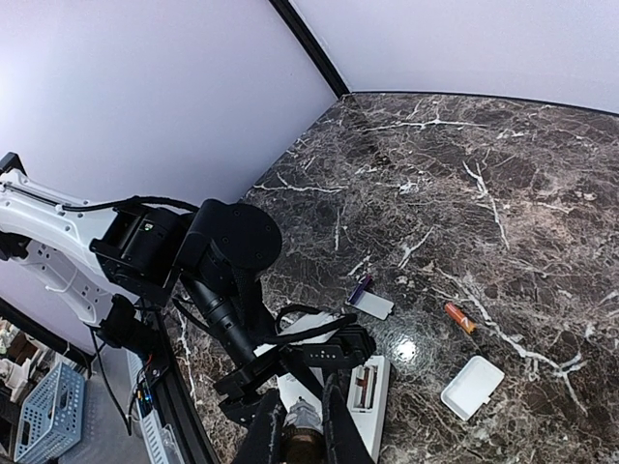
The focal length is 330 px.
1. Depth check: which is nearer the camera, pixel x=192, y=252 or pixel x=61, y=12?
Pixel x=192, y=252
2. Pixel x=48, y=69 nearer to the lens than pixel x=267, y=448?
No
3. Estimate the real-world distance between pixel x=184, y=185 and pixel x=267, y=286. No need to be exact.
37 centimetres
